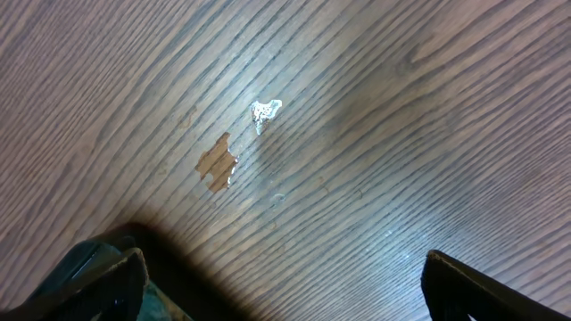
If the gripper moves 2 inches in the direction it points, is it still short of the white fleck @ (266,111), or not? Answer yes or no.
Yes
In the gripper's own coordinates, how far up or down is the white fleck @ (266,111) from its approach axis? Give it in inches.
0.6 inches up
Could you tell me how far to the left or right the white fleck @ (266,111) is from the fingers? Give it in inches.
0.5 inches left
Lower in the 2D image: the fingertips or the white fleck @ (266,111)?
The fingertips
